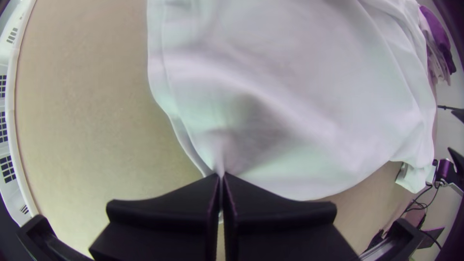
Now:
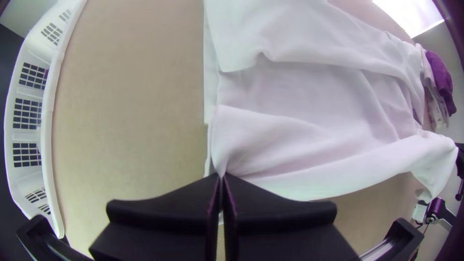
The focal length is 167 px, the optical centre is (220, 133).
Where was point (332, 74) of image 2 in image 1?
out of view
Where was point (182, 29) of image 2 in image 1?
out of view
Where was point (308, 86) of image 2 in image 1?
[292, 9]
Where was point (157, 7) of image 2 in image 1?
out of view
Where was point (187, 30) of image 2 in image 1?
out of view
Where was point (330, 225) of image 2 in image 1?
on the gripper
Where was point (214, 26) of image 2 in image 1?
out of view
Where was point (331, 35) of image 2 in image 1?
out of view
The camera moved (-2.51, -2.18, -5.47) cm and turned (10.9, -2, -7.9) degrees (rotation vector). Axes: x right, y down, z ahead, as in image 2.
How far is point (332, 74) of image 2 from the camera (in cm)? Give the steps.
In image 1: out of view, so can't triangulate
Depth by eye: about 18.1 cm
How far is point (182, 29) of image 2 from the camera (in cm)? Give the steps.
In image 1: out of view, so can't triangulate
Depth by eye: about 17.5 cm
